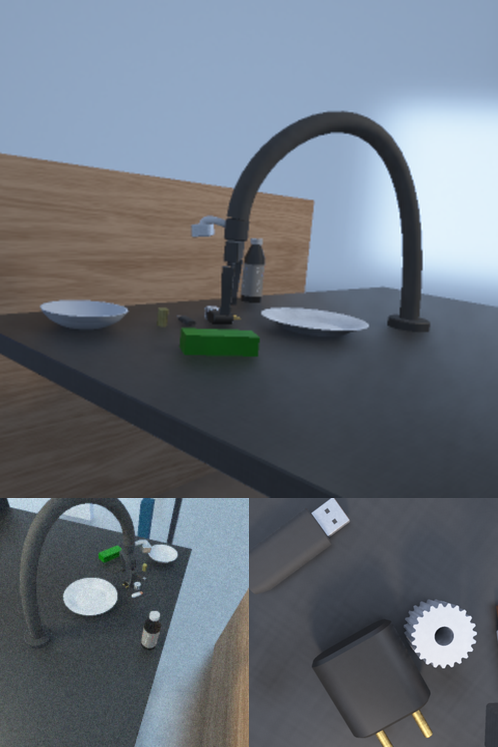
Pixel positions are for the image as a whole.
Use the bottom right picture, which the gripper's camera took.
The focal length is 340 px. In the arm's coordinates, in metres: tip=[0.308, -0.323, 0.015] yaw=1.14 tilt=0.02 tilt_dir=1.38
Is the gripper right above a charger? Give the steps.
Charger: pixel (373, 681)
Going straight down, the gripper lands at: (365, 720)
Gap right in the image: about 0.003 m
Gap up in the image: about 0.017 m
Image right, in the arm's axes = (cos(yaw), sin(yaw)) = (cos(1.14), sin(1.14)) = (0.418, 0.909)
Image up, in the arm's axes = (-sin(yaw), cos(yaw)) = (-0.909, 0.418)
Move = gap right * image right + gap up * image up = 0.003 * (0.418, 0.909) + 0.017 * (-0.909, 0.418) = (-0.014, 0.010) m
Target = tip + move = (0.308, -0.323) + (-0.014, 0.010) = (0.294, -0.313) m
Length of the move = sqrt((-0.014)^2 + 0.010^2) = 0.017 m
Lined up (within 0.02 m)? 0.017 < 0.02, so yes
